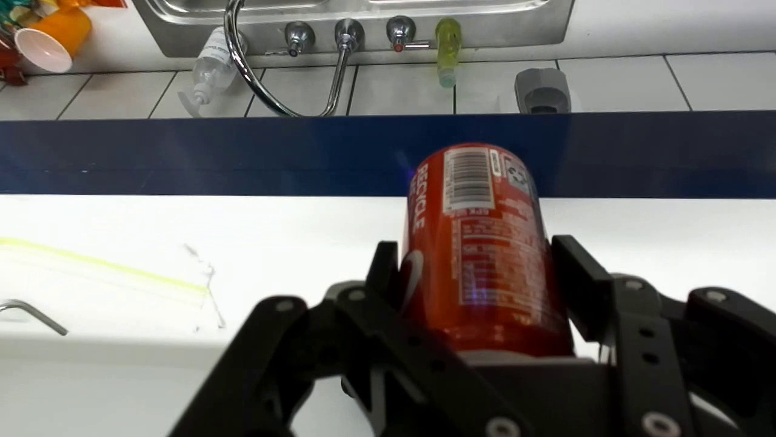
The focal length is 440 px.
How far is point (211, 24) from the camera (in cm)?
88.7
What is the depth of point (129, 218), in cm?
29.4
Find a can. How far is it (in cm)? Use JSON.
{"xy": [481, 290], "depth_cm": 12.6}
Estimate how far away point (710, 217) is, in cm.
24.9
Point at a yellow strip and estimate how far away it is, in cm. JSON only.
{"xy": [6, 241], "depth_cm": 33.0}
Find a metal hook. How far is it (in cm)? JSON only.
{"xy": [9, 304], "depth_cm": 41.6}
